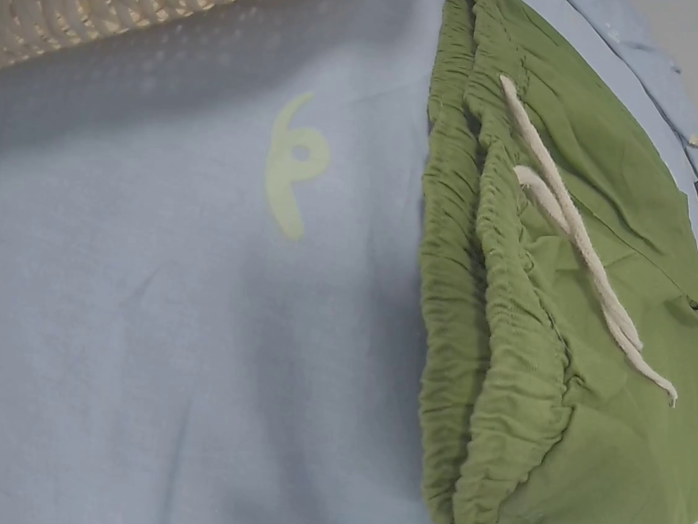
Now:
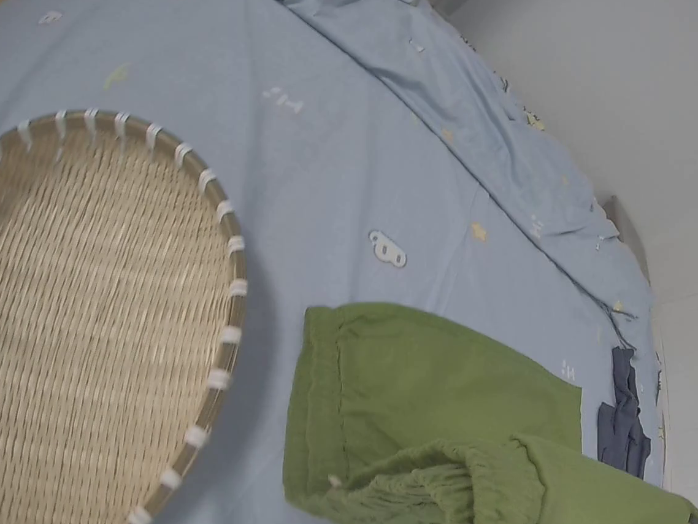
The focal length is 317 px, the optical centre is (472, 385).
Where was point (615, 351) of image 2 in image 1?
[697, 185]
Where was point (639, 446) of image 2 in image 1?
out of view
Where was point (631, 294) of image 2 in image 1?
out of view
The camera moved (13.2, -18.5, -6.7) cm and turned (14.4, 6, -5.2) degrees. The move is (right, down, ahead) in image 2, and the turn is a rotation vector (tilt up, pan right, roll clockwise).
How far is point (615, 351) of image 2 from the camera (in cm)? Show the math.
In image 1: (697, 185)
Lens distortion: too large to triangulate
Depth by eye ≈ 83.1 cm
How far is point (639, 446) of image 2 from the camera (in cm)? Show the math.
In image 1: out of view, so can't triangulate
Depth by eye ≈ 84.2 cm
